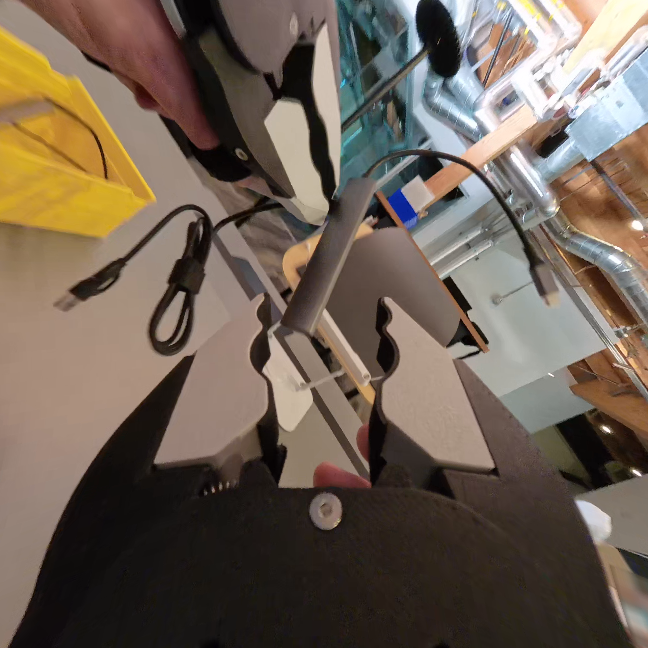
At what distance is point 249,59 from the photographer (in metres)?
0.09

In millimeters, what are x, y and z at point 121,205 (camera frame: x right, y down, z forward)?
(-263, -154, 353)

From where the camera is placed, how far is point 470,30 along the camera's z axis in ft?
8.87

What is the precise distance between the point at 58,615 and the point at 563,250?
15.547ft

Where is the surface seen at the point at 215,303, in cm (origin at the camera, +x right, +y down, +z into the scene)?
(-21.3, -4.0, 53.3)

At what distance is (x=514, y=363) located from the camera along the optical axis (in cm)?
431.8

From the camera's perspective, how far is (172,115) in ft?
0.37

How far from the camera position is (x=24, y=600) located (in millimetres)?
177

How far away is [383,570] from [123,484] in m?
0.05

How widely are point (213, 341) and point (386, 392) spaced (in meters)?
0.06

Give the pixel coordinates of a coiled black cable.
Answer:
[179,280]

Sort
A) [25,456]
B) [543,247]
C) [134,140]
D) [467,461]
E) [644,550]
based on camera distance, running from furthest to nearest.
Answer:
1. [644,550]
2. [543,247]
3. [134,140]
4. [25,456]
5. [467,461]

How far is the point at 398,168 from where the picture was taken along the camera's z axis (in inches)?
153.06

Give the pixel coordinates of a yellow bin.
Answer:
[52, 157]

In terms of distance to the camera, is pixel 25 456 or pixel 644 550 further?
pixel 644 550

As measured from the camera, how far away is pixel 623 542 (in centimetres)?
472.8

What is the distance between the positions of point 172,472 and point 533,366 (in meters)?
5.38

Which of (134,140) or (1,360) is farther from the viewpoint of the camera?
(134,140)

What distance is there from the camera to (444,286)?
165.3cm
